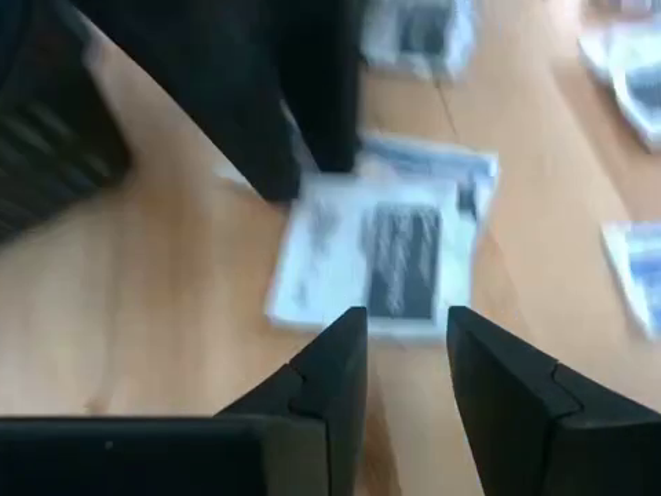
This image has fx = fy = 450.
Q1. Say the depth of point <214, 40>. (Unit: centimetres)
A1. I'd say 11.3 centimetres.

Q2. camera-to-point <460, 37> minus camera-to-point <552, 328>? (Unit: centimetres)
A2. Roughly 5.4 centimetres.

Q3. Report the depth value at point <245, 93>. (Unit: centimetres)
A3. Looks like 11.9 centimetres.

